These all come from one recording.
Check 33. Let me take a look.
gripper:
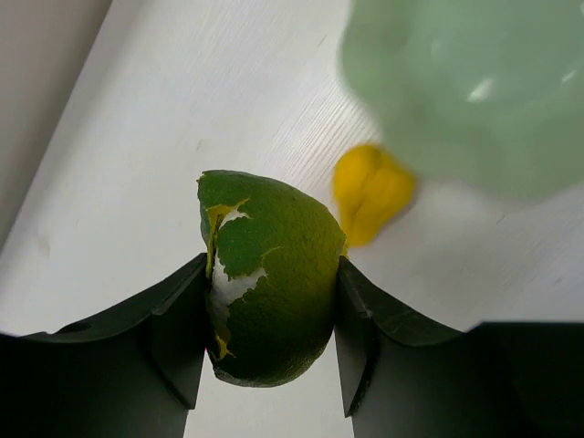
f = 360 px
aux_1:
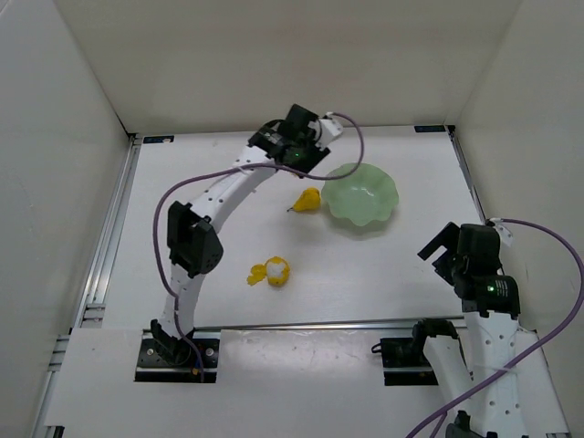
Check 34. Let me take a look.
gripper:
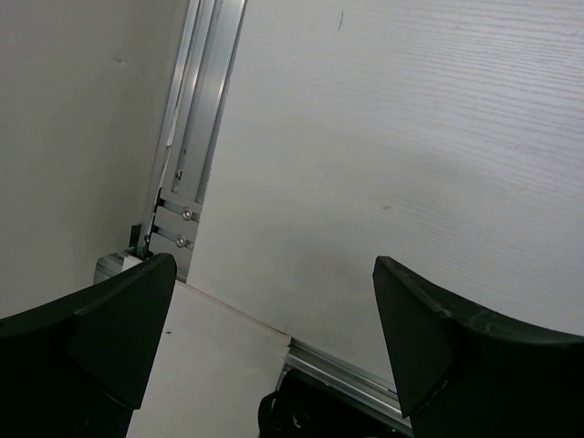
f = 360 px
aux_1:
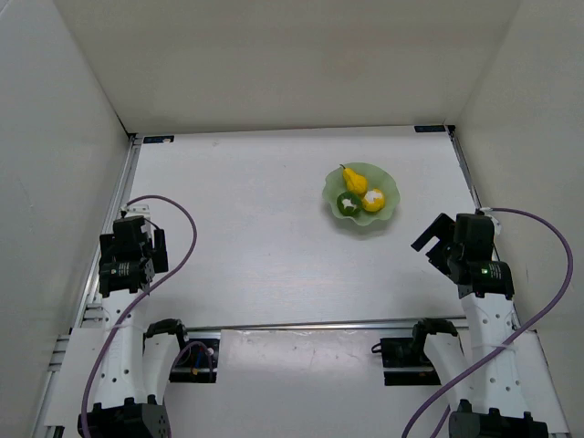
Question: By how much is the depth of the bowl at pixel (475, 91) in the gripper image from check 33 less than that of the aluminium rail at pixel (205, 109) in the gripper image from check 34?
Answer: 5.3 cm

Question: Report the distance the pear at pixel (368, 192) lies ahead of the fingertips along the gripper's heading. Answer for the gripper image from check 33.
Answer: About 10.3 cm

